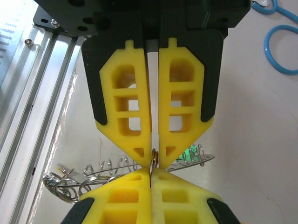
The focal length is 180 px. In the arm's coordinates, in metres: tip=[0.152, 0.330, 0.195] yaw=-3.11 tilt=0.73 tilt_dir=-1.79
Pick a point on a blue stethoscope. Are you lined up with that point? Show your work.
Blue stethoscope: pixel (281, 46)
Spot straight below the gripper: (123, 163)
Offset right in the picture ≈ 0.319 m
Offset up in the picture ≈ 0.233 m
Picture right, in the arm's axes = (cos(yaw), sin(yaw)) = (cos(-3.11), sin(-3.11)) = (-1.000, -0.032)
Picture up, in the arm's axes = (-sin(yaw), cos(yaw)) = (0.032, -1.000)
Move = offset right × picture right + offset up × picture up = 0.319 × (-1.000, -0.032) + 0.233 × (0.032, -1.000) = (-0.312, -0.243) m
New position = tip + move = (0.152, 0.330) + (-0.312, -0.243) = (-0.160, 0.087) m
Length of the move = √((-0.312)² + (-0.243)²) = 0.395 m
Lined up (within 0.02 m)? 0.395 ≥ 0.02, so no
